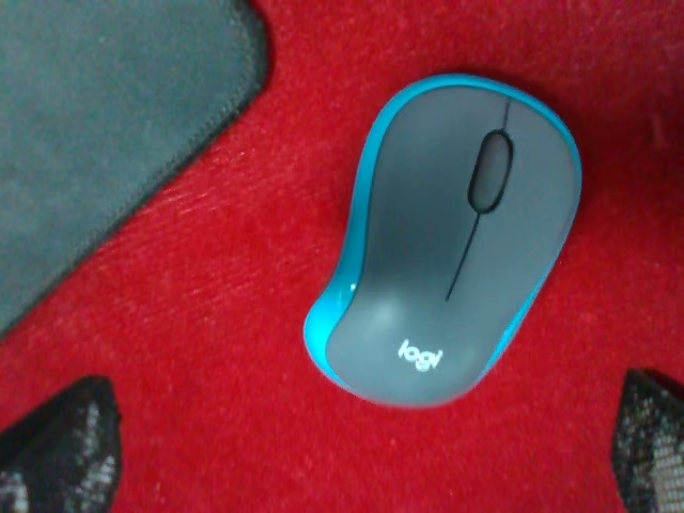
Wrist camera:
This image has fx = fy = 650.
- the mouse at (468, 182) how wide
I need it in centimetres.
= 5.4
- Measure longest side of the mouse at (468, 182). I need it in centimetres.
= 9.2
- What is the distance between the camera and the mouse at (468, 182), in centimetres?
= 16.1
